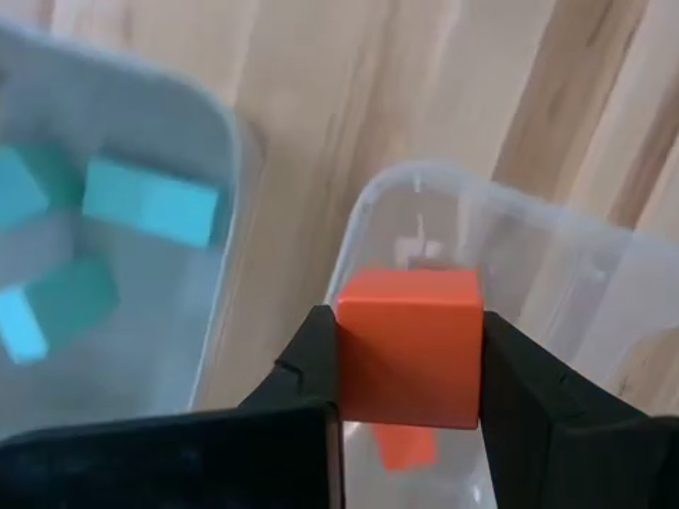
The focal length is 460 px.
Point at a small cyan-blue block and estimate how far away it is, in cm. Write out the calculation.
Location: (19, 183)
Edge pixels: (6, 145), (31, 218)
Apparent size = sqrt((31 - 6)**2 + (218 - 145)**2) = 77 px
Real size ~ 3.1 cm
Depth = focal length * real size / apparent size = 460 * 3.1 / 77 = 18.5 cm
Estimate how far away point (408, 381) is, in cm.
9.6
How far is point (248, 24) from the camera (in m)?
0.216
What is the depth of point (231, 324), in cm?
25.4
